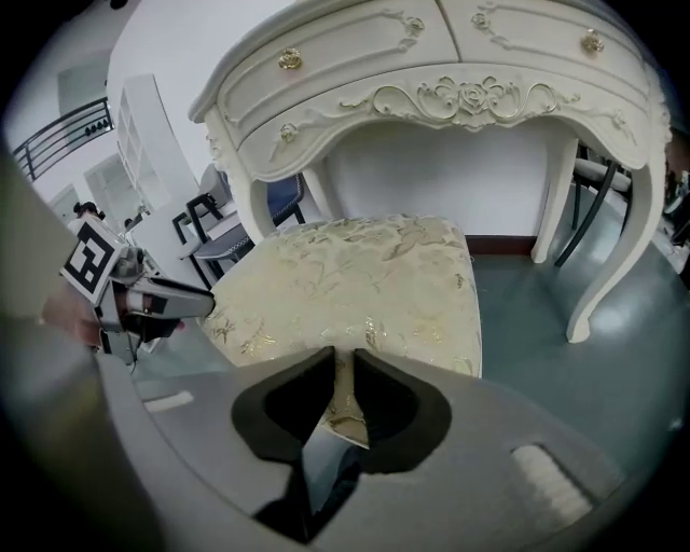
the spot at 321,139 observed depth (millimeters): 197
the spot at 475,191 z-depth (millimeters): 483
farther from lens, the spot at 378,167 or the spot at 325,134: spot at 378,167
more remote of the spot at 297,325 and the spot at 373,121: spot at 373,121
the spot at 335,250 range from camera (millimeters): 172
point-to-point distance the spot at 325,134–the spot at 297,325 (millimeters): 249
